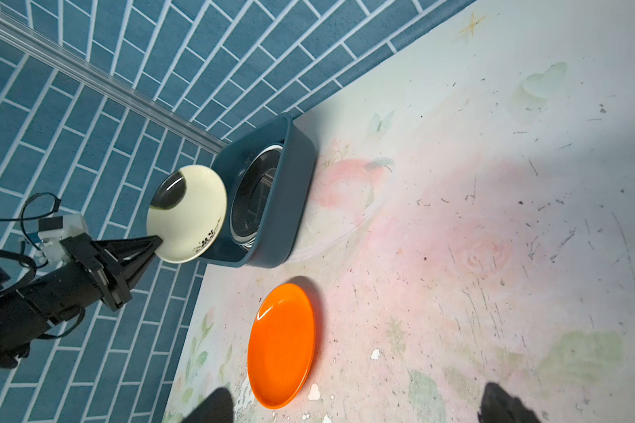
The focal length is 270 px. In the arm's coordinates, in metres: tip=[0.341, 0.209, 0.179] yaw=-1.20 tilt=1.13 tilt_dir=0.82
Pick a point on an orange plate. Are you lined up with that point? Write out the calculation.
Orange plate: at (281, 342)
Where the gripper would land if lowered straight down: (500, 397)
Offset right in the image ≈ -0.273 m
Offset up in the image ≈ 0.068 m
Image right, in the arm's axes = (cos(yaw), sin(yaw)) = (cos(-1.20), sin(-1.20)) = (0.362, -0.932)
Image up, in the arm's axes = (-sin(yaw), cos(yaw)) = (0.932, 0.362)
Move = offset right × image right + offset up × image up = -0.273 × (0.362, -0.932) + 0.068 × (0.932, 0.362) = (-0.035, 0.279) m
Goal = tip + move = (0.341, 0.209) + (-0.035, 0.279) = (0.306, 0.488) m
Length of the move = √((-0.035)² + 0.279²) = 0.281 m
Lined up (within 0.02 m)? 0.281 ≥ 0.02, so no
